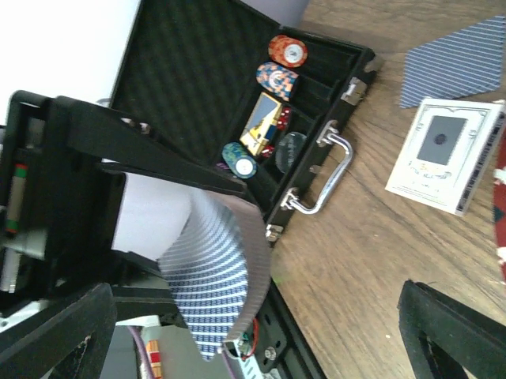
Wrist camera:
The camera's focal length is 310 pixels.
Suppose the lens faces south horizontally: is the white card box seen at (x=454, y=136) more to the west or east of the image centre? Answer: west
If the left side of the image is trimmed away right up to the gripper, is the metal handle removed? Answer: no
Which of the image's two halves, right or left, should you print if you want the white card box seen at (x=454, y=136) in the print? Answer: right
